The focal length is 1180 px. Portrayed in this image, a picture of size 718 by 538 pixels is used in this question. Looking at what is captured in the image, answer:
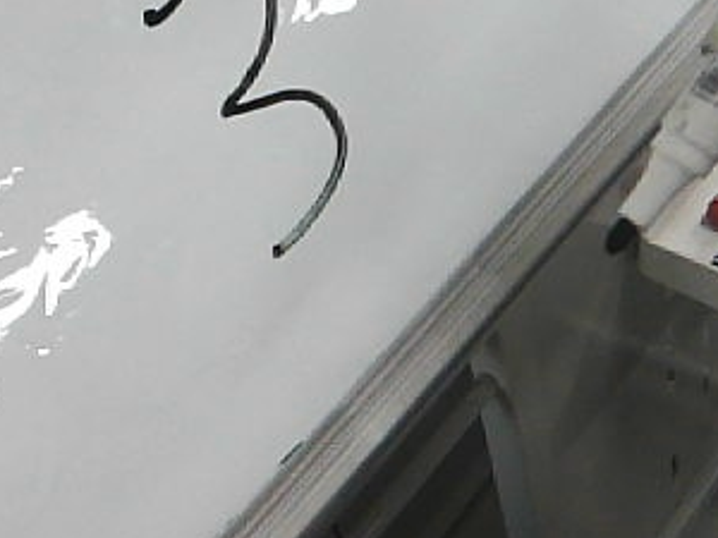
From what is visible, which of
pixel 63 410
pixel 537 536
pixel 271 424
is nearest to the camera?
pixel 63 410

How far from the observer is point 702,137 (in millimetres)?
228

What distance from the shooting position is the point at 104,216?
322 millimetres

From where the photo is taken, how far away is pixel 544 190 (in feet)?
1.30

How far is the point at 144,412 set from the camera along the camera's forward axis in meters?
0.32

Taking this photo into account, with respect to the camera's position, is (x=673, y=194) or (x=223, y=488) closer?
(x=673, y=194)

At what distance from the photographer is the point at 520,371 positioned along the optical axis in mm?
500

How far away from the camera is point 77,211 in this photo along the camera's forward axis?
0.32 meters

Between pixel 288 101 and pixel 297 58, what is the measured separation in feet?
0.04

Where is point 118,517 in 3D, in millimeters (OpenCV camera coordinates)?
(-65, 68, 315)

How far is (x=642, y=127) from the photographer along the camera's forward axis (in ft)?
1.36

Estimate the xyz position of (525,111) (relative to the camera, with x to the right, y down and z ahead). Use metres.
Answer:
(0.054, -0.052, 0.399)

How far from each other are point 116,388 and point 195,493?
3.8cm

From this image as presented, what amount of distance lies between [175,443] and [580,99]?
18.5 cm

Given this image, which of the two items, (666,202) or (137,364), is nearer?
(666,202)

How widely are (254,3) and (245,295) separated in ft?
0.28

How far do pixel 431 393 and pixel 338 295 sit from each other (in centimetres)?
4.3

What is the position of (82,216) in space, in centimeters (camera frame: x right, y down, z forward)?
(-7.6, -1.5, 31.9)

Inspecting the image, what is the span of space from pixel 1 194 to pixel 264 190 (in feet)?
0.26

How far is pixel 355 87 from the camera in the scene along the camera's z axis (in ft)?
1.20

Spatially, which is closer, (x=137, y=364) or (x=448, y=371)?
(x=137, y=364)

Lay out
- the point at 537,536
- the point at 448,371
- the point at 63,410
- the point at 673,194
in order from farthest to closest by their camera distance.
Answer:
the point at 537,536 > the point at 448,371 > the point at 63,410 > the point at 673,194

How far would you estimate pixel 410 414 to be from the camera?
1.179 ft
